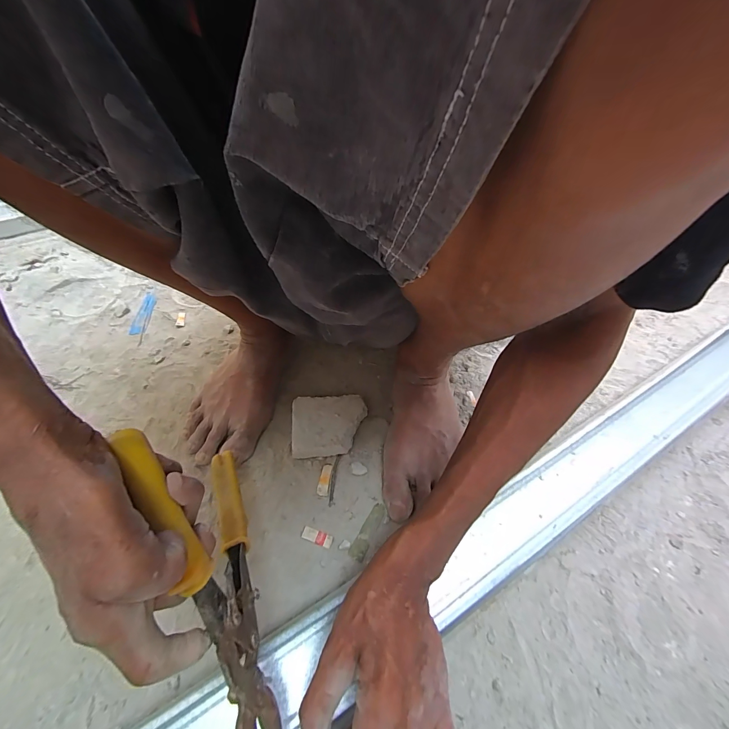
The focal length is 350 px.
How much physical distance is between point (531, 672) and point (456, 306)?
1.037 ft

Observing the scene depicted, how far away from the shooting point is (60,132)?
15.3 centimetres

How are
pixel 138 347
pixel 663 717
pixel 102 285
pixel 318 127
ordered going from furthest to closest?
pixel 102 285 > pixel 138 347 > pixel 663 717 > pixel 318 127

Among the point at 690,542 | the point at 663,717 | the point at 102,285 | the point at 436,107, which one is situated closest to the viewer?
the point at 436,107

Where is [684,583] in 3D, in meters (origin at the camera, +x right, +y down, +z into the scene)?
(0.312, 0.214, 0.336)

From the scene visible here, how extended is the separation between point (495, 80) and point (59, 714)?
456 mm

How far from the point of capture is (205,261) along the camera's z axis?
0.22 meters

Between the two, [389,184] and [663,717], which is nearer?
[389,184]

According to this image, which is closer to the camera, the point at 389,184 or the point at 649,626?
the point at 389,184

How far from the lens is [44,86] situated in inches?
5.53

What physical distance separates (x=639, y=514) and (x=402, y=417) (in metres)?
0.28

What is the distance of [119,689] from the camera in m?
0.27

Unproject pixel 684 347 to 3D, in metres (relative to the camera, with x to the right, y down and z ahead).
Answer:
(0.507, -0.027, 0.548)

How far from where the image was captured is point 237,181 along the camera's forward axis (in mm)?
149

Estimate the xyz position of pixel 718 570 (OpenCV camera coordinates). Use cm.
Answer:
(35.3, 20.6, 34.5)

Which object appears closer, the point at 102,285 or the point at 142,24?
the point at 142,24

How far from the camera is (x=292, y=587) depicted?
32.0cm

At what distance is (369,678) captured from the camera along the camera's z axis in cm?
22.2

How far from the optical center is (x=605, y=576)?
1.104ft

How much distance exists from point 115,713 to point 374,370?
0.40m

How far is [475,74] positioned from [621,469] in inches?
18.38

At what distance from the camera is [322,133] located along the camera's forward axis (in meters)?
0.12
